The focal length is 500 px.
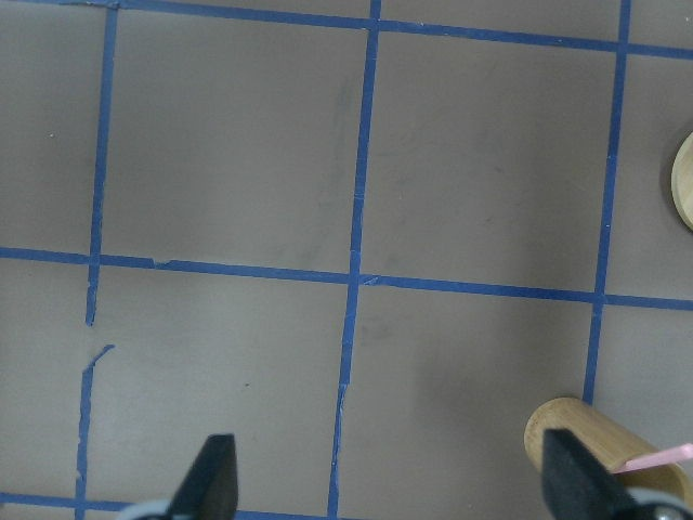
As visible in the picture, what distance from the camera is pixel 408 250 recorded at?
0.477m

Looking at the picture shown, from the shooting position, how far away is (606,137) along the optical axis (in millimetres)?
476

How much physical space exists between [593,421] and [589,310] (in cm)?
10.9

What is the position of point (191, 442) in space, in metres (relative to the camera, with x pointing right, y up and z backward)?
(-0.156, -0.179, -0.481)

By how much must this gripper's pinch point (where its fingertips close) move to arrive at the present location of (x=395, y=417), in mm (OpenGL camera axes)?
(31, -96, -325)

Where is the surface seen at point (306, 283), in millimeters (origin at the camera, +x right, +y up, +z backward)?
(-44, -25, -476)

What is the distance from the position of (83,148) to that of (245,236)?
0.557 feet

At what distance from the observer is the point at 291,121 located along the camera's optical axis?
0.468 metres

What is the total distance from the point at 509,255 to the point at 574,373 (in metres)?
0.133

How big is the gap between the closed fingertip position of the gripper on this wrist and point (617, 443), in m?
0.305

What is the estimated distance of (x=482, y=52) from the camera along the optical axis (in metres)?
0.469

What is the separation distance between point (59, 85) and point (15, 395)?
29.6 cm

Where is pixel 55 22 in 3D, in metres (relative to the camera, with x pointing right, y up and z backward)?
(-0.274, 0.216, -0.458)

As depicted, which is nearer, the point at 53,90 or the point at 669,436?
the point at 53,90

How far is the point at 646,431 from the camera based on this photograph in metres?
0.491

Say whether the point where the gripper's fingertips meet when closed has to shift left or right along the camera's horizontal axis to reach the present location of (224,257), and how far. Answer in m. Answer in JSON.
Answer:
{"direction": "left", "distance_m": 0.132}

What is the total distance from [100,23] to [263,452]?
0.431 metres

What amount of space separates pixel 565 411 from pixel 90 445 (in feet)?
1.473

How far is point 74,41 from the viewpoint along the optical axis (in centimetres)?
45.9

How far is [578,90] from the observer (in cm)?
47.3

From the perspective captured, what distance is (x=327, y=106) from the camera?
0.468 metres

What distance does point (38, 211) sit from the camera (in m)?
0.467

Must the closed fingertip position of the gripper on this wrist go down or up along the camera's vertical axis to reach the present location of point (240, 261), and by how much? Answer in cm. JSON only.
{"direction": "up", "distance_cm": 5.5}
